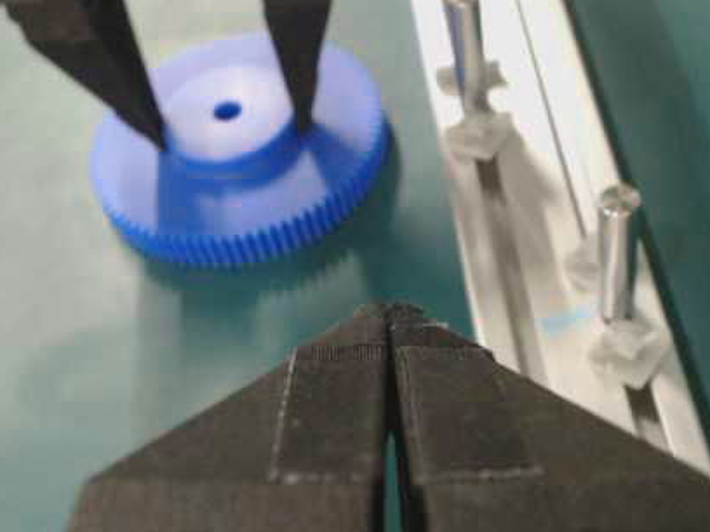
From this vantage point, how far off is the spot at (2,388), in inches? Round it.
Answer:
Around 16 in.
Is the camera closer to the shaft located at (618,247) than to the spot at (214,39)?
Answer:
yes
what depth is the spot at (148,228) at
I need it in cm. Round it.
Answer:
Depth: 43 cm.
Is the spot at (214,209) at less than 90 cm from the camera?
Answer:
yes
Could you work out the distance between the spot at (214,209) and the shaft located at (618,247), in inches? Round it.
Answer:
That's roughly 7 in.
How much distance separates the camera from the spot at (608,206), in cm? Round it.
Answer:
Somewhere near 31 cm.
